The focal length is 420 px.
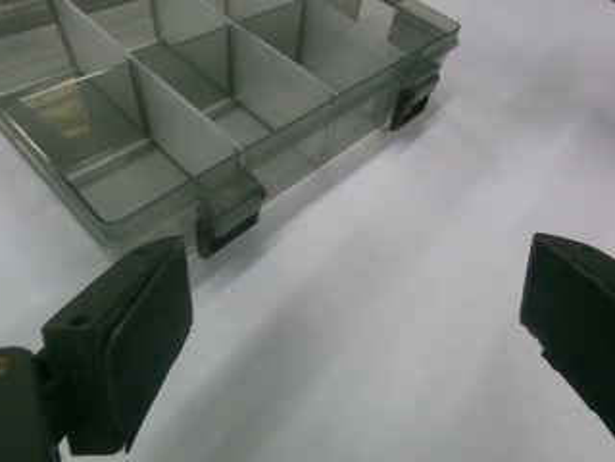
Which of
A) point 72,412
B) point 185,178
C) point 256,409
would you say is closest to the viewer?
point 72,412

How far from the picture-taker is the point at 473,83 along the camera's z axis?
0.858 feet

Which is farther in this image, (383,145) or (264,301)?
(383,145)

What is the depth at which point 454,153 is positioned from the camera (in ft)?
0.72

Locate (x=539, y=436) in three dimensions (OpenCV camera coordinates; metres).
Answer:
(0.080, 0.071, 0.142)

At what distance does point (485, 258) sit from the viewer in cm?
18.3

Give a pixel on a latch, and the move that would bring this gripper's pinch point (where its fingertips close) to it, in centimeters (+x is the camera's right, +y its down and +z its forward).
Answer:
(229,212), offset (-3.8, -1.4, 3.0)

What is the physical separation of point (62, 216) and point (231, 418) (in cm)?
10.2

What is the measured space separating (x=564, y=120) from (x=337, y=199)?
167 mm

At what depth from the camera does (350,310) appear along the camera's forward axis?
15.9cm

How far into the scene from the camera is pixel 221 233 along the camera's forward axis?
0.475 feet

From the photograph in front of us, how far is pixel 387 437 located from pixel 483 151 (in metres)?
0.16

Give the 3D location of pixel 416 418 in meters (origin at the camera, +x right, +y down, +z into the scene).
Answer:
(0.037, 0.063, 0.139)

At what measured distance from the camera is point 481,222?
0.639ft

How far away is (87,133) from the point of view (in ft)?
0.54

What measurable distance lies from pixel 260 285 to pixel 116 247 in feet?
0.18

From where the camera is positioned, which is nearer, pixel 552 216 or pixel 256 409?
pixel 256 409

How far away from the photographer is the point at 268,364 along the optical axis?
0.14 meters
